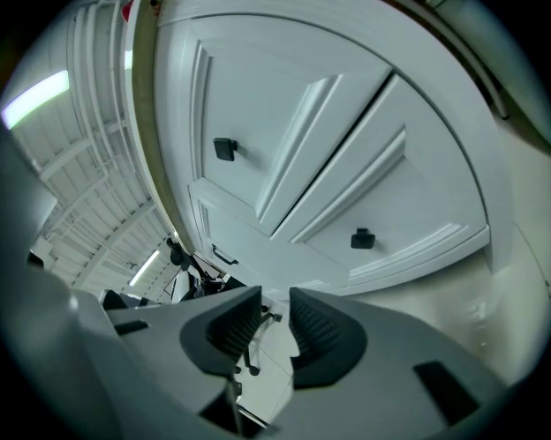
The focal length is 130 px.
From the camera, how far is point 378,244?
[A] 3.3 inches
[B] 6.5 inches
B
hey which is further back, point 332,157 or point 335,122
[A] point 335,122
[B] point 332,157
B
Compute the depth of point 207,114 in camera coordinates.
[A] 7.6 inches
[B] 5.2 inches
[C] 3.5 inches
B
Verify: point 266,321 has smaller depth from the camera than point 181,292.
[A] No
[B] Yes
A
How far is point 275,123 from me, looking through this camera?
[A] 4.6 inches
[B] 8.4 inches
A
I need the actual distance from point 378,244 to point 181,292, not the on-screen one.
[A] 23.7 inches
[B] 75.5 inches
[C] 42.3 inches
C
